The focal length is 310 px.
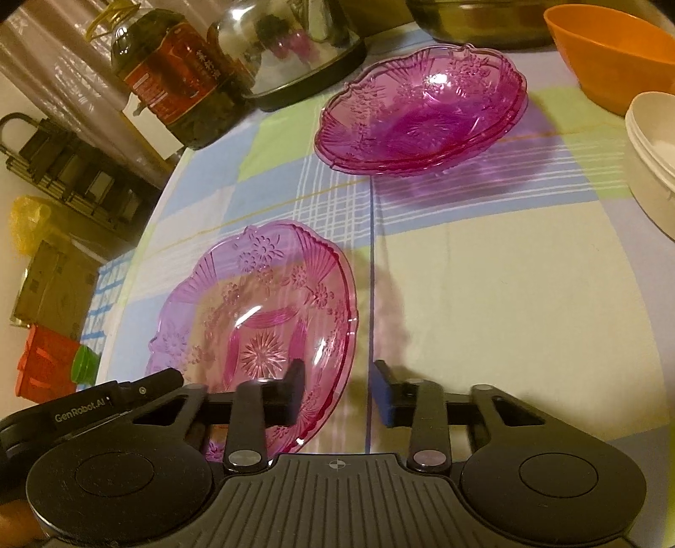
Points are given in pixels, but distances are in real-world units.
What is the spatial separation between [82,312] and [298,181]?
5.020 feet

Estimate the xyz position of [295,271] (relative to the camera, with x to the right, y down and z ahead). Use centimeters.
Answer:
(-2.5, -1.2, 19.9)

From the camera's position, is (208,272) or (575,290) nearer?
(575,290)

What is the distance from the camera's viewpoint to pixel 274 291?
205mm

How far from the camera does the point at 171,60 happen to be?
13.98 inches

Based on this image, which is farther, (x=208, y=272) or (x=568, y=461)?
(x=208, y=272)

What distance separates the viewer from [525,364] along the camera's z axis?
14.0 cm

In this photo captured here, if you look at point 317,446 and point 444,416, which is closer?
point 444,416

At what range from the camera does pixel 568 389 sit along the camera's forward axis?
0.122 m

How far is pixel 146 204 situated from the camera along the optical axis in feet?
6.547

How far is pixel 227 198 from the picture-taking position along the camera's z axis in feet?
1.196

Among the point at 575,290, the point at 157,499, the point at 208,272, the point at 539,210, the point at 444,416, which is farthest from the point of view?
the point at 208,272

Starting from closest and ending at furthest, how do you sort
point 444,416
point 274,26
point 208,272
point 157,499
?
1. point 157,499
2. point 444,416
3. point 208,272
4. point 274,26

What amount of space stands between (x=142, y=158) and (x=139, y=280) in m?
1.895

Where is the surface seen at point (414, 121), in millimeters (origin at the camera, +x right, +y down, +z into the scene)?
(74, -157, 258)

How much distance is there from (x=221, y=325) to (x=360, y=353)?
100 millimetres

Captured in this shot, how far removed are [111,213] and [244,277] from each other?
212.3cm

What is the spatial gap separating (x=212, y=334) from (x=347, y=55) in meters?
0.422

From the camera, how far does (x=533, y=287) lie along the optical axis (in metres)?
0.155

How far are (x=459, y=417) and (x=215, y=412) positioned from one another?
0.240 ft

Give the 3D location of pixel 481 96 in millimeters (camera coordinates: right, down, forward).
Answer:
(125, -166, 212)

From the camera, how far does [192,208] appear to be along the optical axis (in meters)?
0.402

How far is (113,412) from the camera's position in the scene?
13.6cm
